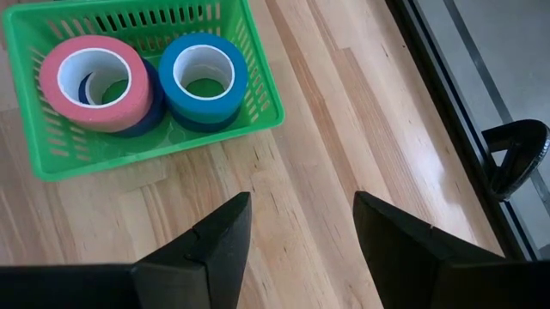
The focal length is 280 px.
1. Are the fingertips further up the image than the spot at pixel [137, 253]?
yes
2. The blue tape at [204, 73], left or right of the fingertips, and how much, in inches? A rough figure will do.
3 inches left
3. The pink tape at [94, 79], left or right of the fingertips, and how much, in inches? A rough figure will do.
6 inches left
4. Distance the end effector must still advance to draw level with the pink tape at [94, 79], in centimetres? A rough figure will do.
11 centimetres
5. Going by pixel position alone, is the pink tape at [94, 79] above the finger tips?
yes
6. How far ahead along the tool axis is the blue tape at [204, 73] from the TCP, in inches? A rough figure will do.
6 inches
